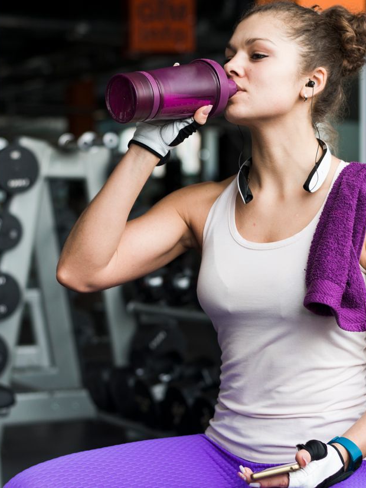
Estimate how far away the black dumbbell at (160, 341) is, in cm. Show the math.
Edge pixels: (130, 344), (185, 344)
Actual size ≈ 19.8 cm
Size in pixels = 185 − 130 = 55 px
Focal length ≈ 890 px
Distance from the camera = focal length × actual size ÷ size in pixels = 890 × 19.8 ÷ 55 = 320.4 cm
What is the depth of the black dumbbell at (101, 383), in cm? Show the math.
Edge pixels: (98, 361), (101, 410)
Actual size ≈ 18.0 cm
Size in pixels = √((101 − 98)² + (410 − 361)²) = 49 px
Distance from the camera = focal length × actual size ÷ size in pixels = 890 × 18.0 ÷ 49 = 326.9 cm
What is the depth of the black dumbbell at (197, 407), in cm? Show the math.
Edge pixels: (213, 385), (189, 434)
Actual size ≈ 16.4 cm
Size in pixels = √((213 − 189)² + (434 − 385)²) = 55 px
Distance from the camera = focal length × actual size ÷ size in pixels = 890 × 16.4 ÷ 55 = 265.4 cm
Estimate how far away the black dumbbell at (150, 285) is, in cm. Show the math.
Edge pixels: (157, 270), (157, 303)
Actual size ≈ 11.7 cm
Size in pixels = 303 − 270 = 33 px
Distance from the camera = focal length × actual size ÷ size in pixels = 890 × 11.7 ÷ 33 = 315.5 cm
